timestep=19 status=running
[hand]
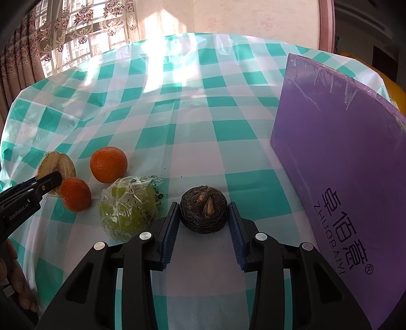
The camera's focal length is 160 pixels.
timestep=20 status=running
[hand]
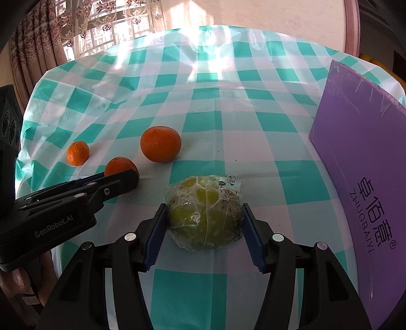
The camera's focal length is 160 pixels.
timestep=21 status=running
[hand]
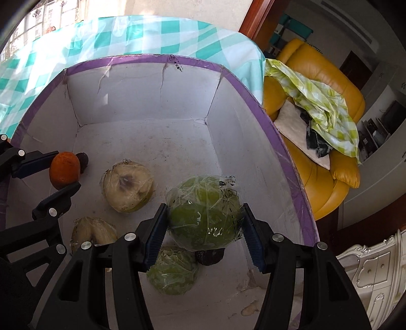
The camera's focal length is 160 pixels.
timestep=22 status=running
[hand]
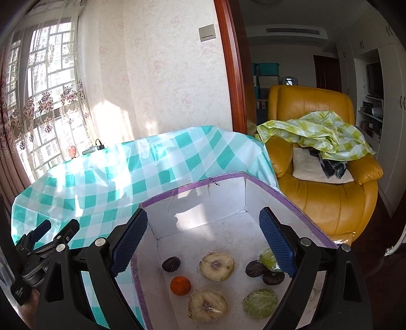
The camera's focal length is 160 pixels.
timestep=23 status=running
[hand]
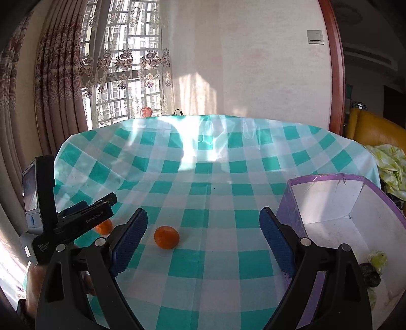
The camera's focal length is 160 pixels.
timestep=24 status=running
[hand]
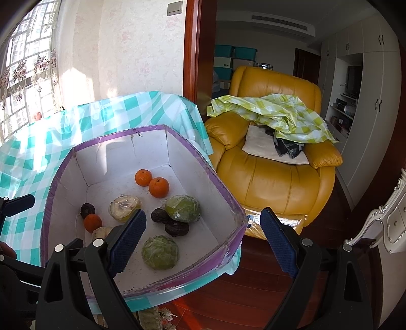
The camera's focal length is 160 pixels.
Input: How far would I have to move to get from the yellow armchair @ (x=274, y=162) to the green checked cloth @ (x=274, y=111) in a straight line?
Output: about 13.6in
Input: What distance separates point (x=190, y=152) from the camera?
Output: about 10.9in
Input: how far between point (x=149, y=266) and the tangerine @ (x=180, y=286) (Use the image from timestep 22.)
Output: about 2.5in
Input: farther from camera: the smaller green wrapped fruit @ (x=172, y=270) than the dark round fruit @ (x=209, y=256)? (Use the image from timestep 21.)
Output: nope
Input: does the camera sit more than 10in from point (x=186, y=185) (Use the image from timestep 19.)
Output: nope
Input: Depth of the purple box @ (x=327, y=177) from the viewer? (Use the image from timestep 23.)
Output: about 9.4in
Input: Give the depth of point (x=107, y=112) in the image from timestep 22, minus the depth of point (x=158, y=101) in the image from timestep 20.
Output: 23.4in
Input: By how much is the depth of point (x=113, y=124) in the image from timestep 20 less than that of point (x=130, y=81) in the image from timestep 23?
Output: 32.0in
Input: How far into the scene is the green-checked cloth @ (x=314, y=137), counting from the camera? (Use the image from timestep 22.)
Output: about 31.8in
